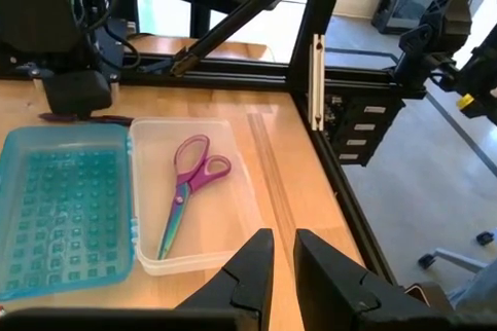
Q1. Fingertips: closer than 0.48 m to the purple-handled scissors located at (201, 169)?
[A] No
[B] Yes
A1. [B]

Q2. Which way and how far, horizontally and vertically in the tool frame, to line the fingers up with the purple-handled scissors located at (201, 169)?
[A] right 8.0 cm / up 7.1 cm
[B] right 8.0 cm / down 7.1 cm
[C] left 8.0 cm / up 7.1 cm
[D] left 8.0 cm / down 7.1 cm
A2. [D]

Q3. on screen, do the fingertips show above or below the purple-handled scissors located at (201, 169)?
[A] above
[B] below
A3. [B]

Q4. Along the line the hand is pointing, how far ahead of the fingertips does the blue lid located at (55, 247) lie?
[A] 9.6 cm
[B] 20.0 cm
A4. [B]

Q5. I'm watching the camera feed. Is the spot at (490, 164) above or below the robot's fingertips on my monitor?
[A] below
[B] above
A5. [B]

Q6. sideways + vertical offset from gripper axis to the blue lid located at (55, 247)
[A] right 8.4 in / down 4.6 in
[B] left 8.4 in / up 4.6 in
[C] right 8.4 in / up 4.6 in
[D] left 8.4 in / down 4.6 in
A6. [D]

